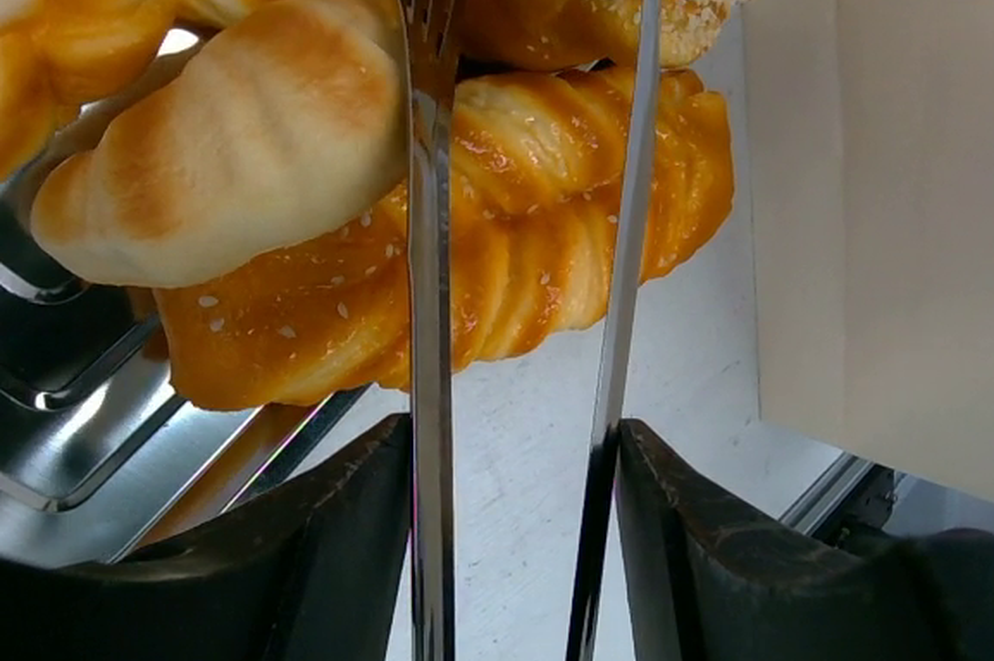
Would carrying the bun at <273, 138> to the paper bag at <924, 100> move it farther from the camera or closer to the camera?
farther
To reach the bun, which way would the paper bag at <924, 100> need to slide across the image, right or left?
left
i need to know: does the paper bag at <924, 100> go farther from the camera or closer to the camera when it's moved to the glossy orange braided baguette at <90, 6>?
closer
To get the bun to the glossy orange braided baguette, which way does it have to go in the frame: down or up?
up
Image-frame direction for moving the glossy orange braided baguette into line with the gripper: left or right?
right
